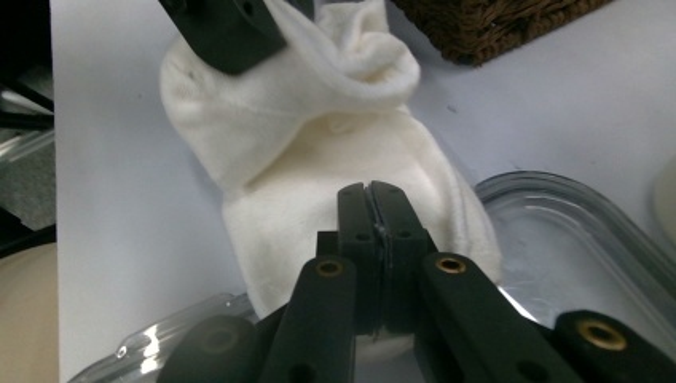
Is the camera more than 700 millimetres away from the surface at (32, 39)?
Yes

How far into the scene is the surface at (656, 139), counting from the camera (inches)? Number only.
4.8

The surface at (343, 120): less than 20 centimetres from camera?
Yes

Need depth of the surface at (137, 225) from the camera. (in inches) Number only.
5.6

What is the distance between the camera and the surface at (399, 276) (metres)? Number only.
0.072

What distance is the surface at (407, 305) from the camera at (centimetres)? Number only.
7.2

